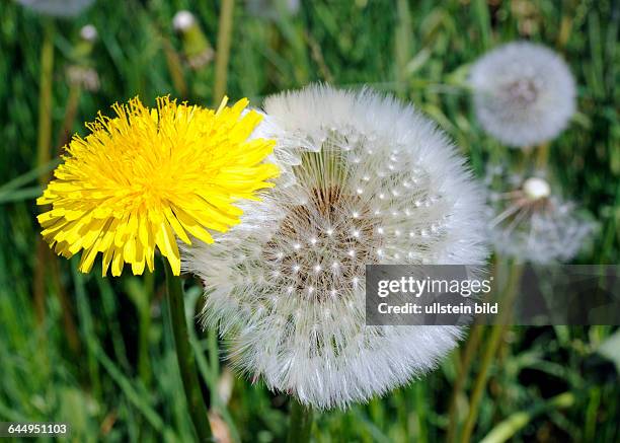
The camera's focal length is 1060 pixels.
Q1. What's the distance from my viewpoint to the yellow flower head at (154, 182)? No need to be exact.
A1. Roughly 18 centimeters.

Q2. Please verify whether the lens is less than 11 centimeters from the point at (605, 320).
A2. no

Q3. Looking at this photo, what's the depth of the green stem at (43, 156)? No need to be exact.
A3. About 30 centimeters.

